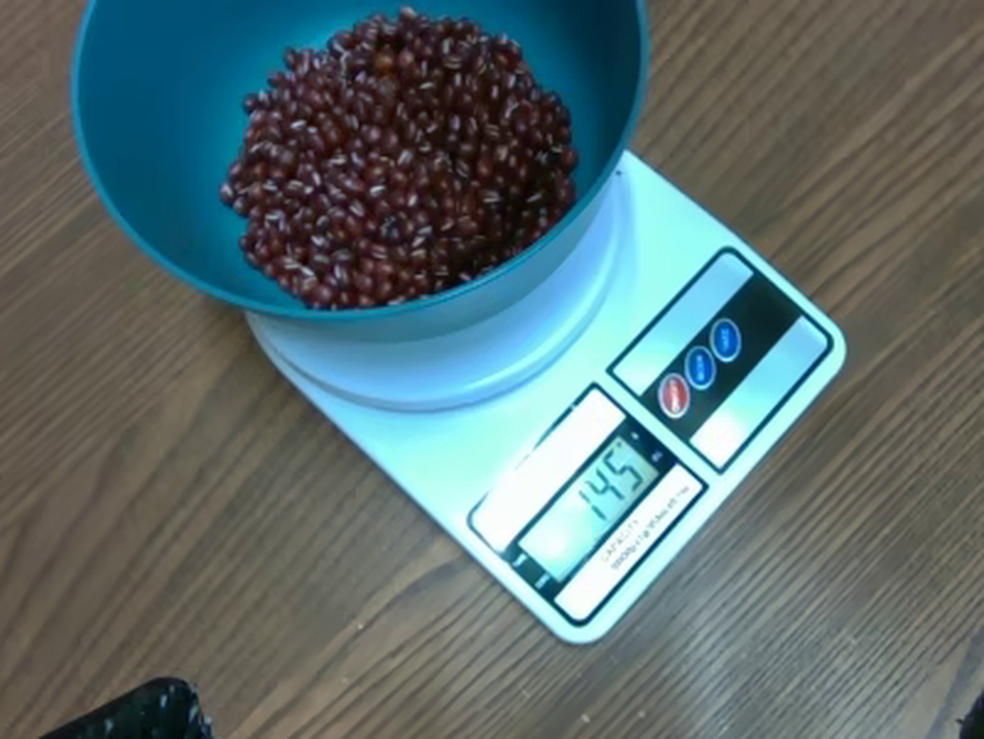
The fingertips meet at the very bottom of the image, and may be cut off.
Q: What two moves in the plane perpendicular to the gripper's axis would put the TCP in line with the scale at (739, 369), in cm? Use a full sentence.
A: The sideways and vertical offset from the gripper's axis to the scale at (739, 369) is 5.2 centimetres to the right and 3.1 centimetres down.
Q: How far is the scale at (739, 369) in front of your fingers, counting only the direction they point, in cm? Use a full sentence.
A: In the gripper's forward direction, the gap from the tips to the scale at (739, 369) measures 20.2 centimetres.
